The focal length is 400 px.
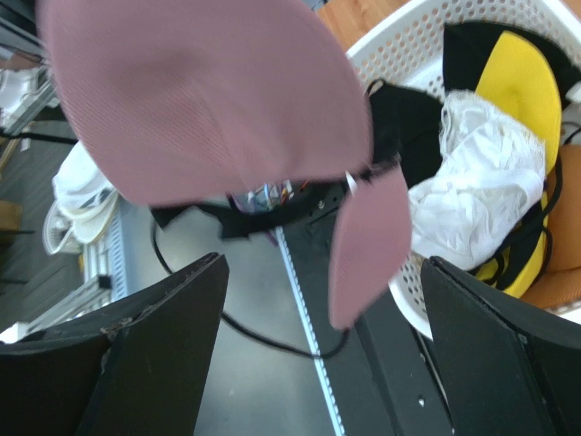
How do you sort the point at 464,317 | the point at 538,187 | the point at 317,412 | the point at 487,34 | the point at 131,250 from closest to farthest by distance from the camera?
the point at 464,317 < the point at 538,187 < the point at 487,34 < the point at 317,412 < the point at 131,250

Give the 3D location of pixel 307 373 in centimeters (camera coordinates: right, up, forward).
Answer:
(2.1, -19.0, 48.1)

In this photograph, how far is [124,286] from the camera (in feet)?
2.482

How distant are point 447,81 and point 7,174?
385.2 centimetres

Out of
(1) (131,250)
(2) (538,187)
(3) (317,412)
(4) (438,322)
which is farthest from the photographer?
(1) (131,250)

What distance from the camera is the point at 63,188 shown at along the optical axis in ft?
2.790

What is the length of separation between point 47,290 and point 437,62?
8.821 feet

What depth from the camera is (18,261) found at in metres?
2.854

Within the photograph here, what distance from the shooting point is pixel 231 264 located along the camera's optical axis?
60.1 cm

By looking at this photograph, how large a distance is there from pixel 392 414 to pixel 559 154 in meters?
0.304

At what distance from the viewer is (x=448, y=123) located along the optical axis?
400 mm

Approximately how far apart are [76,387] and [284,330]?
466mm

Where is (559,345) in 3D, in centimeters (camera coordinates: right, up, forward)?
(4.3, -2.0, 5.9)

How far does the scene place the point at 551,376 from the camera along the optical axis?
0.060 metres

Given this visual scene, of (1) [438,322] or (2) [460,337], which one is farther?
(1) [438,322]

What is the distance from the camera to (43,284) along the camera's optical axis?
2544 mm

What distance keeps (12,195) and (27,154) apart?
33.7 centimetres

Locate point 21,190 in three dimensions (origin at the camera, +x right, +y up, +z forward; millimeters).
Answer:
(-2014, 210, 3130)

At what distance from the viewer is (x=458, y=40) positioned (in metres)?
0.398

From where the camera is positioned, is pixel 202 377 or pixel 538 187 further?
pixel 538 187

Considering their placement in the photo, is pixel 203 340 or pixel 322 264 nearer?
pixel 203 340

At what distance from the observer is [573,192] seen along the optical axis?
299 millimetres

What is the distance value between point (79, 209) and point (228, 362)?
493 mm
